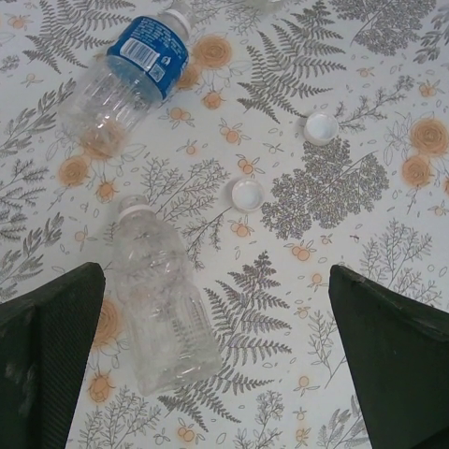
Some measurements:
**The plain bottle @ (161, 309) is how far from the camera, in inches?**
Maybe 12.8 inches.

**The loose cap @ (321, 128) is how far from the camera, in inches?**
Maybe 14.1 inches.

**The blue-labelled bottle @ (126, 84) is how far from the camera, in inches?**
Maybe 14.0 inches.

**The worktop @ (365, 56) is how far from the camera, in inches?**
Maybe 15.1 inches.

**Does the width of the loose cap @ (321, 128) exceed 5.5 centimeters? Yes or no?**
No

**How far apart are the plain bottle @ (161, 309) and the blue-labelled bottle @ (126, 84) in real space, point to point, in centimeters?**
It's about 21.7 centimeters.

